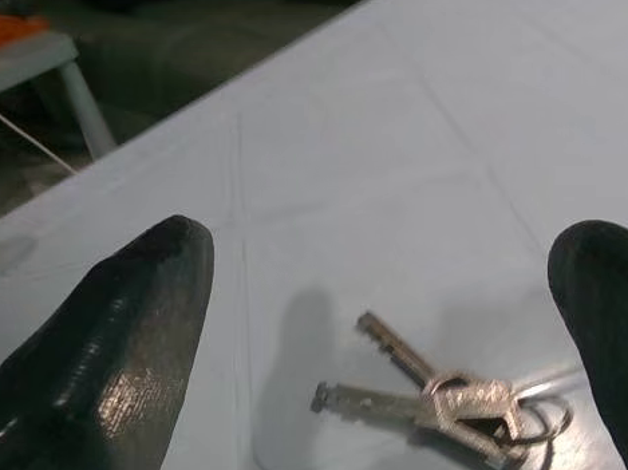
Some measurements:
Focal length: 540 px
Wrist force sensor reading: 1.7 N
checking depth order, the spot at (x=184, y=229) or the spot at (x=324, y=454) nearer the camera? spot at (x=184, y=229)
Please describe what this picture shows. A small bunch of keys on a ring lies on a pale surface, with two dark gripper fingers at the left and right edges of the view.
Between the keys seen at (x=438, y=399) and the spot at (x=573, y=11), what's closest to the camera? keys seen at (x=438, y=399)
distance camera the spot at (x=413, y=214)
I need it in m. 0.219
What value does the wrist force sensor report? 1.7 N
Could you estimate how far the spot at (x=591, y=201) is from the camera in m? 0.216
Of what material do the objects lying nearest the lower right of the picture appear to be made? They appear to be made of metal.
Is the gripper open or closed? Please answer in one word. Open
